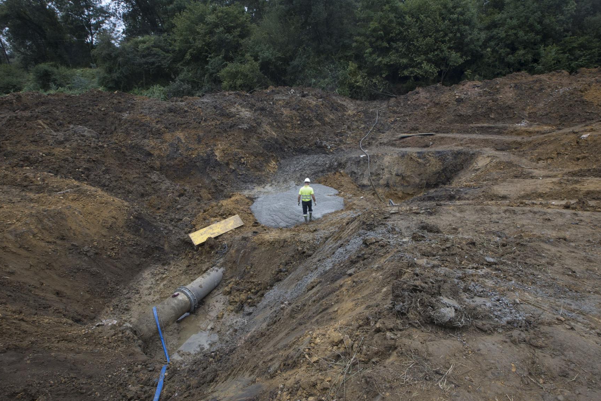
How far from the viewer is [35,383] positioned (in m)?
4.83

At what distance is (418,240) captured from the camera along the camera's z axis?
5.82 meters

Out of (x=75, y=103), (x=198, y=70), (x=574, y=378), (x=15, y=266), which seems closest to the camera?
(x=574, y=378)

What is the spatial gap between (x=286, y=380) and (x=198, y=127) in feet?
37.6

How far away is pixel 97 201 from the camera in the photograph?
8.88 m

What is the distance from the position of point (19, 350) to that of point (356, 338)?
5.03 m

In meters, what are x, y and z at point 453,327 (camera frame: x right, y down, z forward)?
(1.63, 1.36, 3.58)

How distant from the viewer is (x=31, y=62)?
25735mm

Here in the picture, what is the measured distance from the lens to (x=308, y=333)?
4.34 m

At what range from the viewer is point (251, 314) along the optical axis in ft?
23.3

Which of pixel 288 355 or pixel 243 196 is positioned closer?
pixel 288 355

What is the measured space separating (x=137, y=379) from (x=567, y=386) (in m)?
5.88

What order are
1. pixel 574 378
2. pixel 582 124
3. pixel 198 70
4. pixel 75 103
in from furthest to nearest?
pixel 198 70 → pixel 75 103 → pixel 582 124 → pixel 574 378

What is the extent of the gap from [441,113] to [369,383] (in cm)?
1353

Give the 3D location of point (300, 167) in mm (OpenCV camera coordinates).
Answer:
(23, -1238, 13066)

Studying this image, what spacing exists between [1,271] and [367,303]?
22.1 ft

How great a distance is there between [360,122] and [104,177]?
10.7m

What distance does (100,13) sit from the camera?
26913 millimetres

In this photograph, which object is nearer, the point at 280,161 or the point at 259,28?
the point at 280,161

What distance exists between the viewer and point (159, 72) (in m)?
22.6

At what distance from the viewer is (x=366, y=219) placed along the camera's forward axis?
6926 mm

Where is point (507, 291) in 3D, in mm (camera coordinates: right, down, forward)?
(2595, 1140, 4195)
